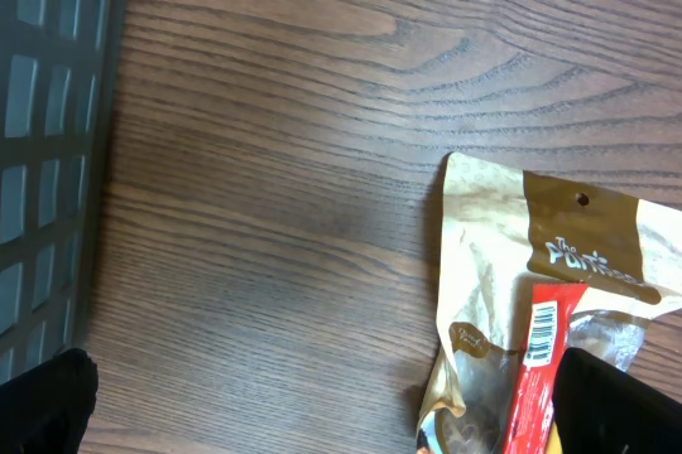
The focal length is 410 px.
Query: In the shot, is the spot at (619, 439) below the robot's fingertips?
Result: Yes.
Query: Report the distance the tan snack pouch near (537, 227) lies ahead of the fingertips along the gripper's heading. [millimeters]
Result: 125 millimeters.
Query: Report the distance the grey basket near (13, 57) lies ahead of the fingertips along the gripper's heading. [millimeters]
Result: 68 millimeters.
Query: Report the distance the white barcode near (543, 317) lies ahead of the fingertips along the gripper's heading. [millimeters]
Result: 87 millimeters.
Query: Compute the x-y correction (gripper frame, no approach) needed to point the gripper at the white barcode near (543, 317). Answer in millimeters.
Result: 110 millimeters to the right, then 52 millimeters down.
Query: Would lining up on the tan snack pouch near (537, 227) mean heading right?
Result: Yes.
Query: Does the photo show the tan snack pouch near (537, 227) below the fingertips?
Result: No.
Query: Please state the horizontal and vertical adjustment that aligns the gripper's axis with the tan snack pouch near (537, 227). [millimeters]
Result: 118 millimeters to the right, then 23 millimeters down.
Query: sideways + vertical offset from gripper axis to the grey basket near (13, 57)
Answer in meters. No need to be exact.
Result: 0.09 meters to the left, then 0.06 meters up.
